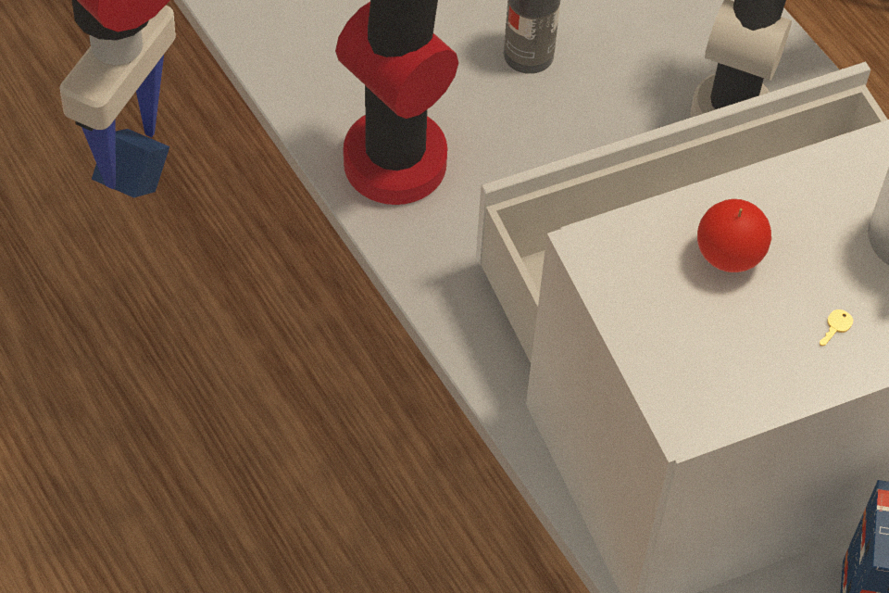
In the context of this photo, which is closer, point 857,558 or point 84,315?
point 857,558

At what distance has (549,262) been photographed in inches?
77.40

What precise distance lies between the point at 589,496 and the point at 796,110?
1.650 feet

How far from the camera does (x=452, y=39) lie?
2477 millimetres

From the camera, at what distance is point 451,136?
239.9 cm

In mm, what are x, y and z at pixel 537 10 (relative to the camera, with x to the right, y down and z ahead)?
(105, -322, 2358)

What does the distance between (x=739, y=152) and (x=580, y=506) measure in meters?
0.445

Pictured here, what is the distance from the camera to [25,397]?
305.5 centimetres

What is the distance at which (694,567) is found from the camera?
2039 millimetres

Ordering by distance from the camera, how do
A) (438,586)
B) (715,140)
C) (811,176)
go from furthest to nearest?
(438,586) → (715,140) → (811,176)

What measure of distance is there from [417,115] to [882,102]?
4.575 ft

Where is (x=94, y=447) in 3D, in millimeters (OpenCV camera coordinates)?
(-503, 218, 3013)

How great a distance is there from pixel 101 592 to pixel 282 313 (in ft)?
1.690

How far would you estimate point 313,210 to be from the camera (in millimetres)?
3251

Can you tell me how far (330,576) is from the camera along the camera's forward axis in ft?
9.562

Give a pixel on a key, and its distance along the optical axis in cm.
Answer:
(837,324), 189.5 cm

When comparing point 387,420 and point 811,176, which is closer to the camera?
point 811,176

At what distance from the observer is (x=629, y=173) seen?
2238 millimetres
